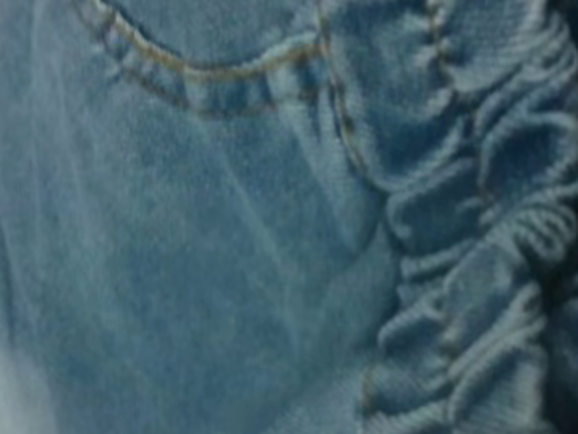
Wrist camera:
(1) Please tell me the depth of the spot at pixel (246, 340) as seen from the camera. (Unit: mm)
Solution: 222 mm
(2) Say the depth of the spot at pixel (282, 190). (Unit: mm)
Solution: 197 mm
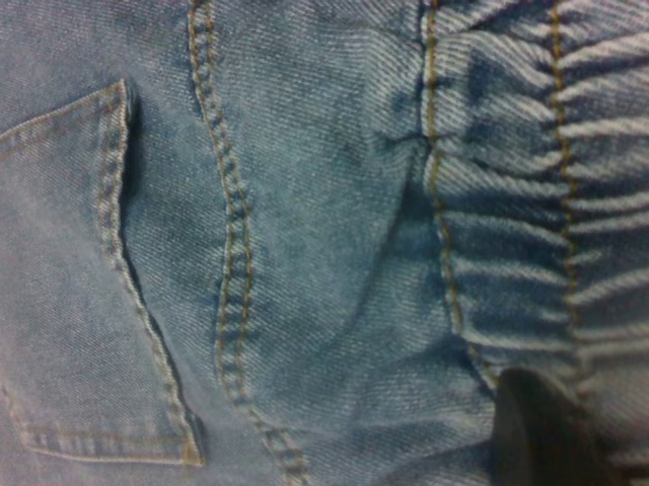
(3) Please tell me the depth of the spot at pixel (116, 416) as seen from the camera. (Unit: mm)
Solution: 197 mm
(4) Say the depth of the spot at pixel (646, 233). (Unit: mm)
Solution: 103 mm
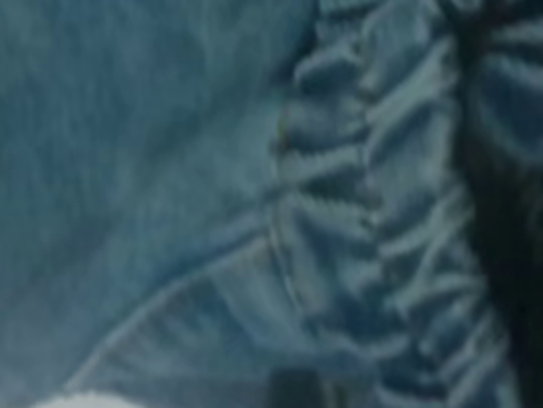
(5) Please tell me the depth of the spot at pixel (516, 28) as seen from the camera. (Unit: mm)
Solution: 151 mm
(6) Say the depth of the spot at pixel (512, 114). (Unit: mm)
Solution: 151 mm
